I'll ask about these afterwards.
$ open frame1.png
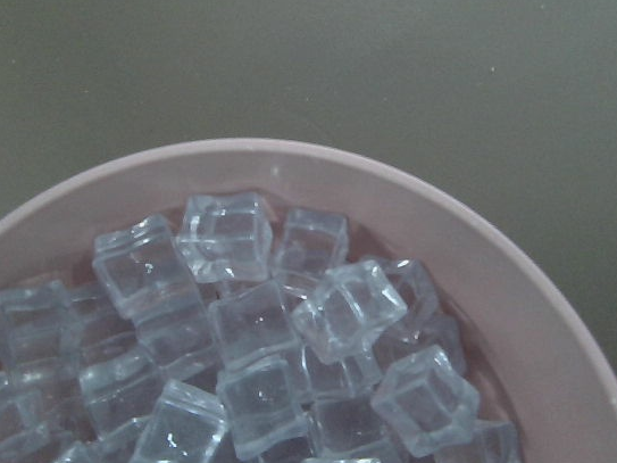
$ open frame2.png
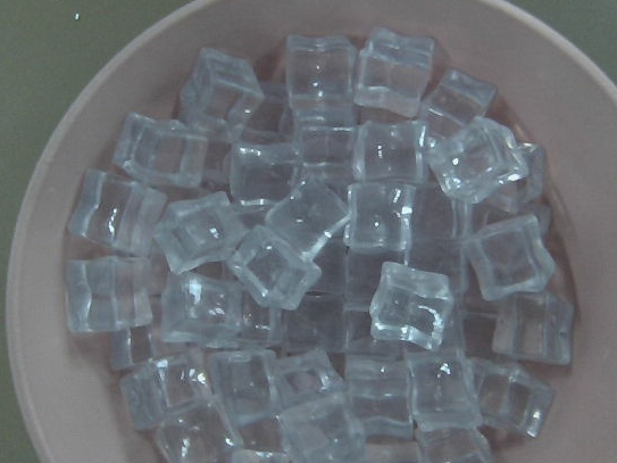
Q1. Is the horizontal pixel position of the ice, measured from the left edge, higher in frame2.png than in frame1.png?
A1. No.

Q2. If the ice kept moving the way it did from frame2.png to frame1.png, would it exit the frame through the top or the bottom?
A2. The bottom.

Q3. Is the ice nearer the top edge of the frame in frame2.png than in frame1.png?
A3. Yes.

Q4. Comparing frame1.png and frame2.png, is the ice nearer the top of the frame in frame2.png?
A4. Yes.

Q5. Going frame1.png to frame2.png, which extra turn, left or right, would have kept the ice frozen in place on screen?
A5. Left.

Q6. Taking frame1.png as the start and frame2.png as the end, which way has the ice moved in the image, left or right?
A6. Left.

